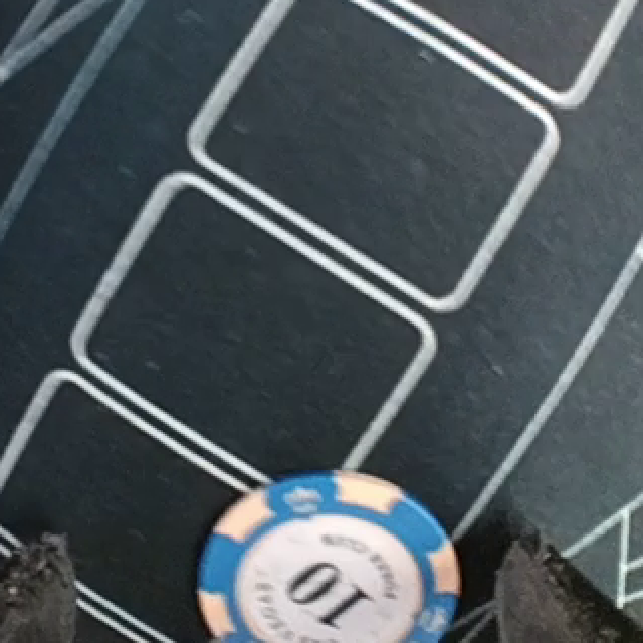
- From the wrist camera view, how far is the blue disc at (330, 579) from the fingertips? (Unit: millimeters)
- 7 mm
